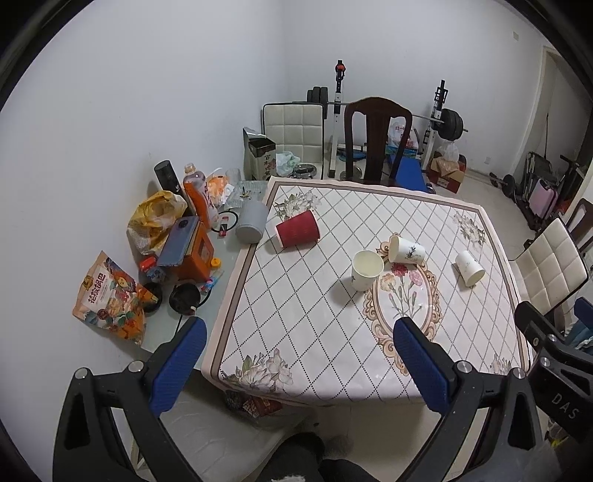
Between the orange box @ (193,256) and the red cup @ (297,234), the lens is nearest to the orange box.
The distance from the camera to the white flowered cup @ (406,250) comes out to 55.3cm.
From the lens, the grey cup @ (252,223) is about 61.7cm away.
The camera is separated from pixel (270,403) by 61.8cm.
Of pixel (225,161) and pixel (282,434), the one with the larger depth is pixel (225,161).
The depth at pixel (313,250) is 64.4cm.
